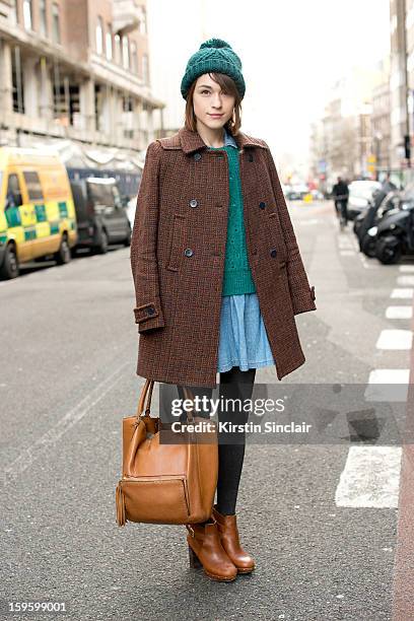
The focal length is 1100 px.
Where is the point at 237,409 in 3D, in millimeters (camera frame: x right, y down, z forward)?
(113, 360, 3990)

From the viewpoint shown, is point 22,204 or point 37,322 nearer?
point 37,322

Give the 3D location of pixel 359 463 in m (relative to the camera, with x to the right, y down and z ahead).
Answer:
(0.78, 0.78, 5.61)

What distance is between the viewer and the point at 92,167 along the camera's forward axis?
31.1m

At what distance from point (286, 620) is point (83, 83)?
180 feet

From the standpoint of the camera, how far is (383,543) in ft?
14.2

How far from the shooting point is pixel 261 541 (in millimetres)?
4406

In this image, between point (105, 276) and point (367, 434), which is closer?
point (367, 434)

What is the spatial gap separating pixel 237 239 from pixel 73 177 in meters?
25.5

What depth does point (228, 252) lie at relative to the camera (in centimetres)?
390

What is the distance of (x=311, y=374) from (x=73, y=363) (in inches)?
84.9

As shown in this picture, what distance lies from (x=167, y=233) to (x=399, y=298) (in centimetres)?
1036

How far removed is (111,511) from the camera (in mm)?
4883

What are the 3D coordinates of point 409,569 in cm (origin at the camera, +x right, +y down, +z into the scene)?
(74, 94, 400)

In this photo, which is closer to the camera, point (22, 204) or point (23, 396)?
point (23, 396)

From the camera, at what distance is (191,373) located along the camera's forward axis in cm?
388

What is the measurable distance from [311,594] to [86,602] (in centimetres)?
78

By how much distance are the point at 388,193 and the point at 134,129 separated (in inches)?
1871

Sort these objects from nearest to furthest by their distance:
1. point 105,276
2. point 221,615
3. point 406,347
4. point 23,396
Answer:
1. point 221,615
2. point 23,396
3. point 406,347
4. point 105,276

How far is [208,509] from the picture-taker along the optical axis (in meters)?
3.72

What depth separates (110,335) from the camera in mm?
11070

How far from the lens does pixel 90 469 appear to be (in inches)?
223

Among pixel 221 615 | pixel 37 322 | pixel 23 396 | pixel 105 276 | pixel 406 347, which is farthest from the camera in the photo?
pixel 105 276
